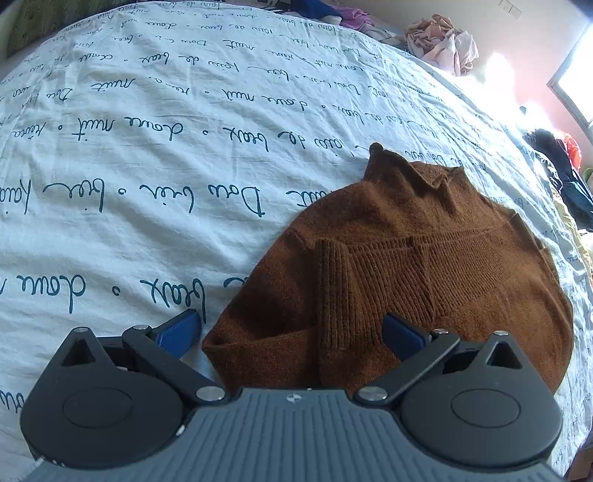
i need the depth for the spot at pixel (261,374)
In centimeters, please. Return JSON.
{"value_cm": 11.6}
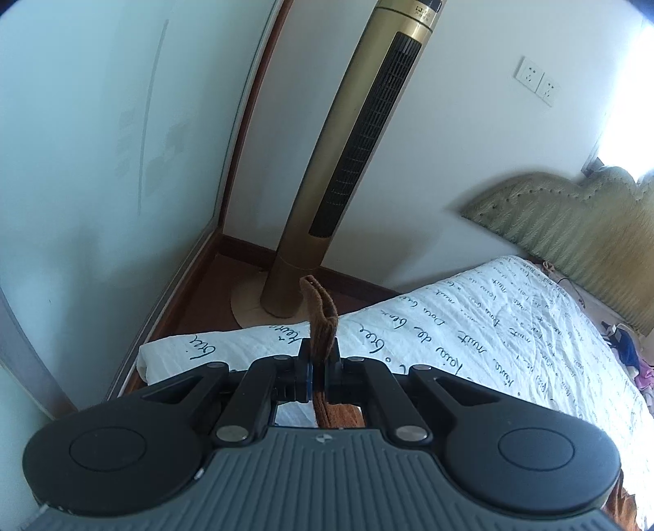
i need the depth for the spot at pixel (353,316)
In centimeters, please. Return JSON.
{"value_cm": 31.2}
